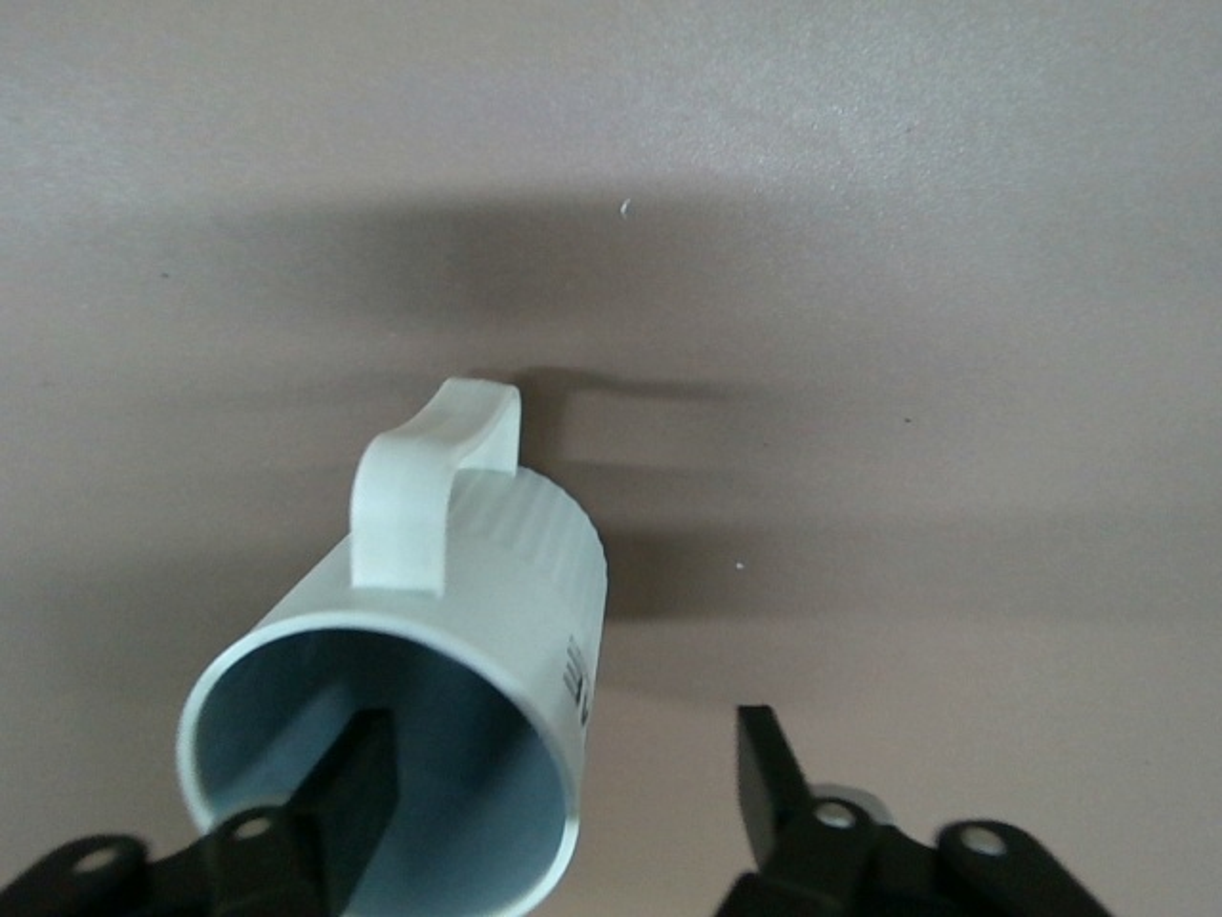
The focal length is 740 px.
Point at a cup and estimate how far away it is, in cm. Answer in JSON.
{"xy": [451, 616], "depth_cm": 14.5}
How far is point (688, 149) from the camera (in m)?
0.19
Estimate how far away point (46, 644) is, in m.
0.27
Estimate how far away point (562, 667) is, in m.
0.16
